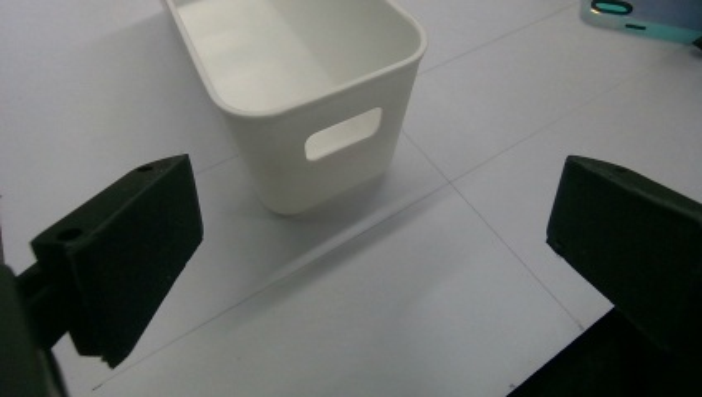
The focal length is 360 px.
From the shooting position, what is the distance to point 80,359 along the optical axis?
176 mm

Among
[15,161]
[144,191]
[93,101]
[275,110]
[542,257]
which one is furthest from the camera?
[93,101]

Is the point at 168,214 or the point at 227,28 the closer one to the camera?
the point at 168,214

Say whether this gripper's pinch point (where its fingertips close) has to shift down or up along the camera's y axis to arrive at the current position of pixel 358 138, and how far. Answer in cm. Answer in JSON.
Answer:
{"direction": "up", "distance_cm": 2.6}

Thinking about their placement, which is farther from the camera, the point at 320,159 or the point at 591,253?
the point at 320,159

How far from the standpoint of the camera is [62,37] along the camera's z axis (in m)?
0.30

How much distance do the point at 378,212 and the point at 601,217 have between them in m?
0.15

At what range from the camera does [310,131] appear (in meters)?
0.15

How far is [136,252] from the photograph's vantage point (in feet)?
0.22

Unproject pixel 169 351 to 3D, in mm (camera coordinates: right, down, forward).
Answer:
(-91, 77, 179)

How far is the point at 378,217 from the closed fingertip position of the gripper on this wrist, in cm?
11.3

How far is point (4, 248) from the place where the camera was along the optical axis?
0.20 m

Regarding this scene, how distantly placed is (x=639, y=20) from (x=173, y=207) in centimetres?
41.6

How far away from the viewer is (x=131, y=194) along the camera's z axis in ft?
0.23

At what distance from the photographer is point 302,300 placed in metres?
0.19

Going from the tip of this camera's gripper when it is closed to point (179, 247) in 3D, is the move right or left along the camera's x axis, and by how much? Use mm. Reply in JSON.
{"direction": "left", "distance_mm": 44}

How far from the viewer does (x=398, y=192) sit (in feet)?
0.75

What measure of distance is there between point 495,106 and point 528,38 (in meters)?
0.09

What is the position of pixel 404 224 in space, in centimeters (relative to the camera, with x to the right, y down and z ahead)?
(3.2, 1.5, 21.7)

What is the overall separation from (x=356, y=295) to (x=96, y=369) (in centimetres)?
13.3

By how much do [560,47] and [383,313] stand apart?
27.3 cm

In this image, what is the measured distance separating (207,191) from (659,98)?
338 mm

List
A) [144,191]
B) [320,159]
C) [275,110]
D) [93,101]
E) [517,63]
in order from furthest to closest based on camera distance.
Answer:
[517,63] → [93,101] → [320,159] → [275,110] → [144,191]

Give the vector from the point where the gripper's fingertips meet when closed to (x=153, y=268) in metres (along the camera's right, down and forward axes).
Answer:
(-0.045, 0.019, -0.035)

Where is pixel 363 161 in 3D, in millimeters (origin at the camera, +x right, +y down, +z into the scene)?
(7, -21, 203)

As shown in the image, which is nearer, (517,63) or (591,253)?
(591,253)

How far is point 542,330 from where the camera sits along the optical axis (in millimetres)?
187
